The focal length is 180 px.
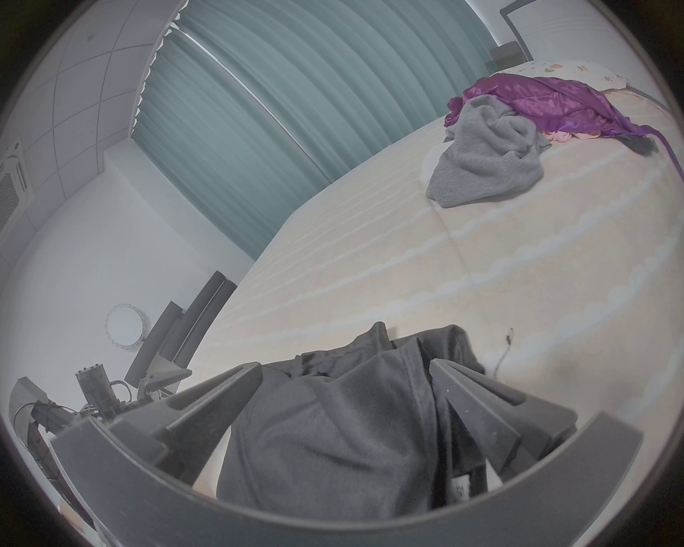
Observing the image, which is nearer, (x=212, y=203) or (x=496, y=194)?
(x=496, y=194)

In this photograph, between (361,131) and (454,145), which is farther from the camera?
(361,131)

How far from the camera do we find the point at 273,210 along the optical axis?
1826 millimetres

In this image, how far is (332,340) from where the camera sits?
0.222m

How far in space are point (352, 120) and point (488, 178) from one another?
1366 millimetres

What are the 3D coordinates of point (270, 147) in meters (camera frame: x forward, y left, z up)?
(1.350, 0.614, 1.096)

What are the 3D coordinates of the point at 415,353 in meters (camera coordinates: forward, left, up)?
(0.127, -0.055, -0.060)

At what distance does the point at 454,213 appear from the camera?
0.741 feet

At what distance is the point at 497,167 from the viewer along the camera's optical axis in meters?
0.162

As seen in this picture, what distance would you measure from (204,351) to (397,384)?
752 mm

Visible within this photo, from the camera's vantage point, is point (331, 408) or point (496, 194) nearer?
point (331, 408)

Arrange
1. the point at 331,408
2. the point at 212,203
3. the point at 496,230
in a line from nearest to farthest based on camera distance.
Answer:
the point at 331,408 < the point at 496,230 < the point at 212,203

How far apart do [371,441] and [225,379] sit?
0.108 m

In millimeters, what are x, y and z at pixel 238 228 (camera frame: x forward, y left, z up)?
(2093, 1297, 571)

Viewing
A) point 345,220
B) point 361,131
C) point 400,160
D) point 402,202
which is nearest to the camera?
point 402,202

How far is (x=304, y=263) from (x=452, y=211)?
1.151 feet

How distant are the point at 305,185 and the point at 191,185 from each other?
150.3 centimetres

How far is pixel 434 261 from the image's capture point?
7.86 inches

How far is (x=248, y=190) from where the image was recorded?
5.564ft

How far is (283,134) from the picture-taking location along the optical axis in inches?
49.39

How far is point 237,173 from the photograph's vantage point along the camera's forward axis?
1572mm

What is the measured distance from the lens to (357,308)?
23.3 cm

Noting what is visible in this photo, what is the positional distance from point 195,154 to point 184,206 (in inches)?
28.49
